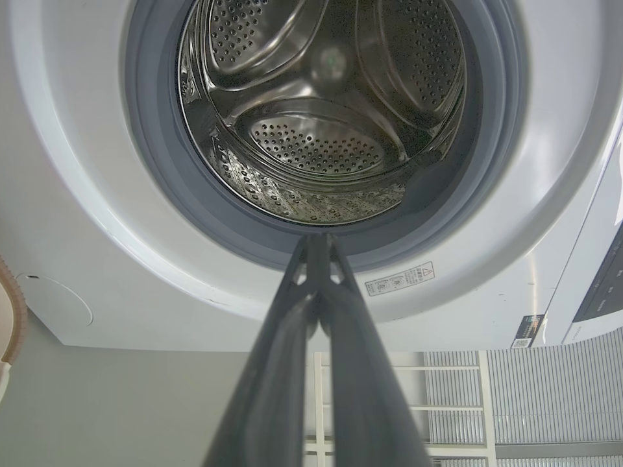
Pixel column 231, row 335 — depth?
44.7 cm
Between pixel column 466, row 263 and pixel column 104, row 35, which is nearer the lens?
Pixel column 104, row 35
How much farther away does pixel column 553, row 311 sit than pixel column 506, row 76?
12.2 cm
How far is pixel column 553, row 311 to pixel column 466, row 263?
12.8 cm
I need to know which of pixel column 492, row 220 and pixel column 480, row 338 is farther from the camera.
Pixel column 480, row 338
